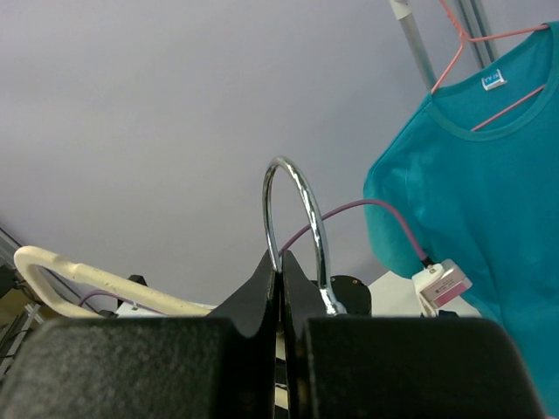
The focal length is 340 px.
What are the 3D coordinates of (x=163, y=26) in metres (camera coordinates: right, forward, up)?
(-0.210, 0.595, 0.328)

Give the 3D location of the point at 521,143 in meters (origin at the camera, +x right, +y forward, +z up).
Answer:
(0.339, 0.480, 0.099)

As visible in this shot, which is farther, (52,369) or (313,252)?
(313,252)

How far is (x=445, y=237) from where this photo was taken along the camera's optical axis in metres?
0.530

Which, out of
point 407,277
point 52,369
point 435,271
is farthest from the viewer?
point 407,277

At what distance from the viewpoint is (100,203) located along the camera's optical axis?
26.53 inches

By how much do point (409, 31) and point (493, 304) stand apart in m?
0.456

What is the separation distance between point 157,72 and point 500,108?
1.855 feet

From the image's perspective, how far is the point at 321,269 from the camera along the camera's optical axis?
116mm

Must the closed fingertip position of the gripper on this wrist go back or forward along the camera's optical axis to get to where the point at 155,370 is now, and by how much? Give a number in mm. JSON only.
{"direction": "back", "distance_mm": 113}

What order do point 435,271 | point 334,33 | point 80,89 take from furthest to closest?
point 334,33
point 80,89
point 435,271

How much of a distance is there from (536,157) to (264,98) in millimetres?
463

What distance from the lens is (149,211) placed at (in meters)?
0.697

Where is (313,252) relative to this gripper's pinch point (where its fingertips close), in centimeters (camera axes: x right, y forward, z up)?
(7.2, 65.0, -7.3)

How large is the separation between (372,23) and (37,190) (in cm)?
72.5

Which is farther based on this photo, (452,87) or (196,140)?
(196,140)

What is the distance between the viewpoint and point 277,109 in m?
0.679

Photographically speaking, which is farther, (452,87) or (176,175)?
(176,175)

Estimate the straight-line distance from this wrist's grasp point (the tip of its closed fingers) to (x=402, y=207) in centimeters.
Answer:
41.0

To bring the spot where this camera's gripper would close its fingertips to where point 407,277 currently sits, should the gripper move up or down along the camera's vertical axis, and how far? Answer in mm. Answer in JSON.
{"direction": "down", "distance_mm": 82}

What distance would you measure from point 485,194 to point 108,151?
25.74 inches

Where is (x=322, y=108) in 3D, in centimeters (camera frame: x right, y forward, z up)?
(8.1, 69.7, 21.3)

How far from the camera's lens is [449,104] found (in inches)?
18.84

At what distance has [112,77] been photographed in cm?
60.8

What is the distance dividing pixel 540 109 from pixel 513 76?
60 millimetres

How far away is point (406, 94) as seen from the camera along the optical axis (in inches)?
28.59

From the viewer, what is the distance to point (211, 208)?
718mm
